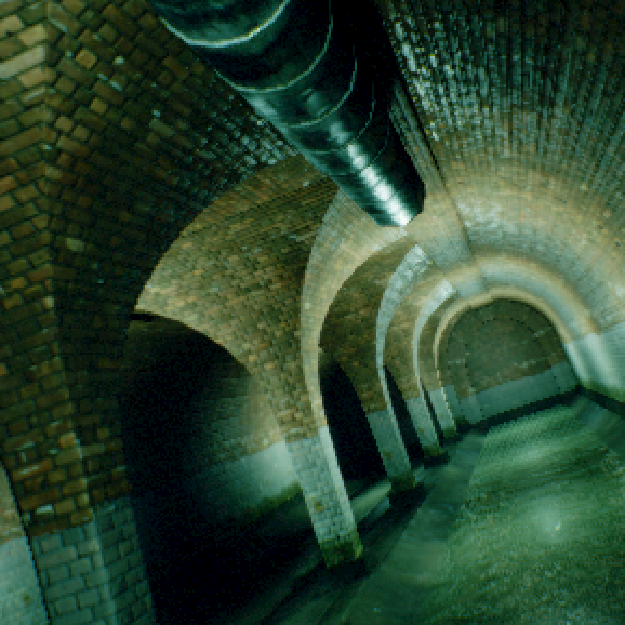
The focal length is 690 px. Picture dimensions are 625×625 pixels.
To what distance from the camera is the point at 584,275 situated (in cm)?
1213

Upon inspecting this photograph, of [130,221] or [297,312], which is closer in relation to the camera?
[130,221]

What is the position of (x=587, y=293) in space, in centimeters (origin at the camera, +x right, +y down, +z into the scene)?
(540, -42, 1321)

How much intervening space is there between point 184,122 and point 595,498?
895cm

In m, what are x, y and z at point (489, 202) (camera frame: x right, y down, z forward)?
(2.71, -1.70, 10.21)

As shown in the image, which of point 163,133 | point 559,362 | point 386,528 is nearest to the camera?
point 163,133

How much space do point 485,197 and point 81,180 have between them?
7.00 meters

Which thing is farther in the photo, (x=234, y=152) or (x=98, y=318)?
(x=234, y=152)

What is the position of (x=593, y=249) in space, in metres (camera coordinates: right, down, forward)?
(4.16, -0.95, 9.89)

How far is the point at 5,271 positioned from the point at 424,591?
6244 mm

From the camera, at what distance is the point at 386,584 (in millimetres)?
8530

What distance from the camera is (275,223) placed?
26.5ft

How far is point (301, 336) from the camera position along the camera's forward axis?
9.22 m

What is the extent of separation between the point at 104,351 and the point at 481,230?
9.06 m

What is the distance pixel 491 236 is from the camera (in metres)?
13.2

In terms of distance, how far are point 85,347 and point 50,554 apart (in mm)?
1270

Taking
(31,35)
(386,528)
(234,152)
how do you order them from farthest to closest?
1. (386,528)
2. (234,152)
3. (31,35)

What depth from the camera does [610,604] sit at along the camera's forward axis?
649 centimetres

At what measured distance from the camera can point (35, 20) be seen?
11.0 feet

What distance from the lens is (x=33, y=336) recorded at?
14.6 feet

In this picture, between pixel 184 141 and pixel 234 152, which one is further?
pixel 234 152

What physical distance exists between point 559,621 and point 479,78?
4986 millimetres

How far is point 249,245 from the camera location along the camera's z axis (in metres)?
8.33
